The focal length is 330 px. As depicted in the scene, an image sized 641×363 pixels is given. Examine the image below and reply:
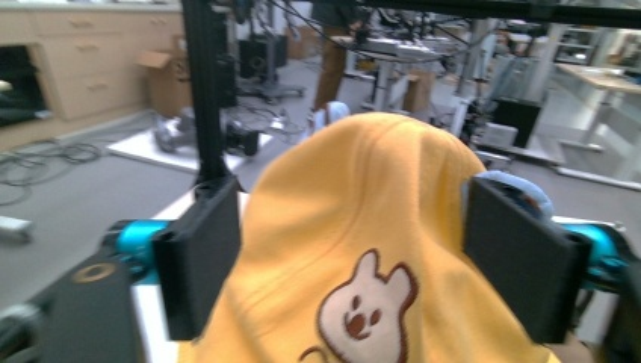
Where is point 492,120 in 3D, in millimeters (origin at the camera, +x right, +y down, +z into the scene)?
(1366, -489, 2604)

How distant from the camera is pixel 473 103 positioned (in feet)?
8.090

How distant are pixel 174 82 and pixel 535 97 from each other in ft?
9.615

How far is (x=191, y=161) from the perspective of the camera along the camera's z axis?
6.938 ft

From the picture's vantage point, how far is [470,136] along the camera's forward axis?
8.356 feet

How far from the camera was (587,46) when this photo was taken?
3.410 meters

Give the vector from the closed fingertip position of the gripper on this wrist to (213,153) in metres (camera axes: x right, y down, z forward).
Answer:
(-0.452, -0.124, 1.247)

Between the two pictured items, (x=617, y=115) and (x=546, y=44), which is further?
(x=617, y=115)

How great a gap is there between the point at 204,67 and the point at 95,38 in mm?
1915

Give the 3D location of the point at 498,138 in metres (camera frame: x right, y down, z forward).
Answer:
(1.374, -0.335, 2.529)

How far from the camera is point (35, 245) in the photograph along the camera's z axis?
1.400 metres

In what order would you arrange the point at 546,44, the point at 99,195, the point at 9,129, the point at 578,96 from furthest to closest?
the point at 578,96, the point at 546,44, the point at 9,129, the point at 99,195

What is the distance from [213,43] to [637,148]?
3093mm

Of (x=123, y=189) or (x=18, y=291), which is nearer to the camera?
(x=18, y=291)

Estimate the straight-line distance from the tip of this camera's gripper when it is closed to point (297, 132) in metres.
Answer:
2.708

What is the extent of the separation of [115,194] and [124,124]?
45.74 inches

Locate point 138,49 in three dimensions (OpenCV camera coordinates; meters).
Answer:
(-1.572, -1.142, 2.808)

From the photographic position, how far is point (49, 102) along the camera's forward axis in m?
2.296

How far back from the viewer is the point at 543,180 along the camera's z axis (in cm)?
239.3

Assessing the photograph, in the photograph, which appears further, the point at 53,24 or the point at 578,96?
the point at 578,96

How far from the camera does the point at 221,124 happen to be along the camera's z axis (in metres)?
1.356

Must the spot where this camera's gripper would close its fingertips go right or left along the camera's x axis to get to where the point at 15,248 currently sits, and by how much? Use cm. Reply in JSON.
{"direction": "left", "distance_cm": 130.0}

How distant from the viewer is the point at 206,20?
1.139 m

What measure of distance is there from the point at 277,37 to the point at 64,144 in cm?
265.4

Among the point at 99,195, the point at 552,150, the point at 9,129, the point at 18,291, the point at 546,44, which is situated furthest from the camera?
the point at 552,150

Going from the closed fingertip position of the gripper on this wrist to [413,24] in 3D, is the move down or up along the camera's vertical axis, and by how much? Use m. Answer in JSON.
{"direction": "up", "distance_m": 0.899}

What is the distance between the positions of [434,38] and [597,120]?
6.612 ft
